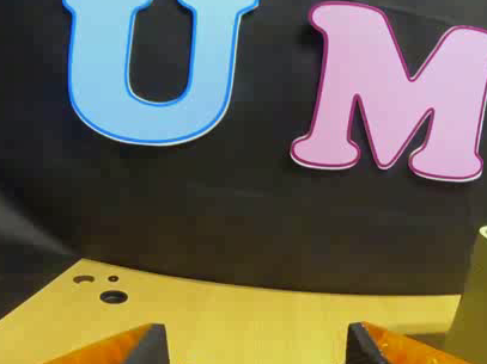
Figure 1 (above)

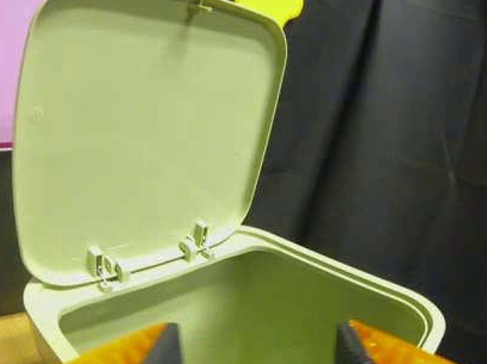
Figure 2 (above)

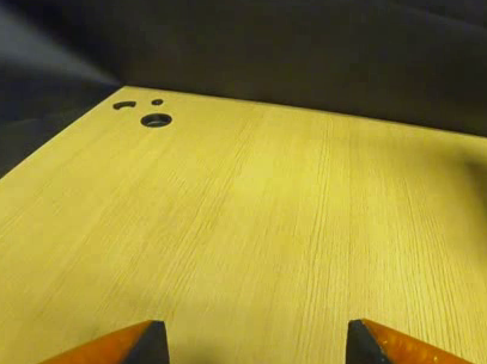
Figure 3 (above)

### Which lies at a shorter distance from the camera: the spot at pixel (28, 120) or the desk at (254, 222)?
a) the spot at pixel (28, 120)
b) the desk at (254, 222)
b) the desk at (254, 222)

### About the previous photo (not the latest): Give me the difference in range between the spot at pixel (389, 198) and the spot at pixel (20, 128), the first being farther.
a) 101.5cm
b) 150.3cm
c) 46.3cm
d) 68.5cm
d) 68.5cm

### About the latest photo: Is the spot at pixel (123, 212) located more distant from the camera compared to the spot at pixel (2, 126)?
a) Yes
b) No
b) No

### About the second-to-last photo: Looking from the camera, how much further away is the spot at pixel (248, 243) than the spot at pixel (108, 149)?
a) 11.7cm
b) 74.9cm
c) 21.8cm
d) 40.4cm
a) 11.7cm

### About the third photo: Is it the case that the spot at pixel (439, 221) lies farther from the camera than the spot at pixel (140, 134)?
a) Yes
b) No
b) No

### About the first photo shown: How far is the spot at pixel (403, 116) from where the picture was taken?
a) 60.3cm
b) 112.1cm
a) 60.3cm

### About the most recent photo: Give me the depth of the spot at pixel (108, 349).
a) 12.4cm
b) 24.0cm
a) 12.4cm

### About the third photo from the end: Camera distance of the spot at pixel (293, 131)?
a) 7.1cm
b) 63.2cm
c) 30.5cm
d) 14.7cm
b) 63.2cm

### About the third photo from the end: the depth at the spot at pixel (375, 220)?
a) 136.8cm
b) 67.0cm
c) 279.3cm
b) 67.0cm

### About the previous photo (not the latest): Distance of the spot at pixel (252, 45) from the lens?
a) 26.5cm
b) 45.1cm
a) 26.5cm

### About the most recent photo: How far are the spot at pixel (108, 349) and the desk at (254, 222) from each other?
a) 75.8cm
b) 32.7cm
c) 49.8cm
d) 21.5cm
b) 32.7cm

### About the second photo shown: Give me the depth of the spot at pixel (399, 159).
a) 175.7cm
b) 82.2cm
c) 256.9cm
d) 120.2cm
b) 82.2cm

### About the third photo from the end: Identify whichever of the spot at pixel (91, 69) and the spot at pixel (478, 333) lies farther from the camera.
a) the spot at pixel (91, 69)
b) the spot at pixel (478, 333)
a) the spot at pixel (91, 69)

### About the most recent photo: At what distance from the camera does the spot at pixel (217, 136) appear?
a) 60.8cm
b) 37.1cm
a) 60.8cm

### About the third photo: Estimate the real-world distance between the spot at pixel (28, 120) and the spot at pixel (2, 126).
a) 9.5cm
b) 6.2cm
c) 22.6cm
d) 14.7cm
b) 6.2cm

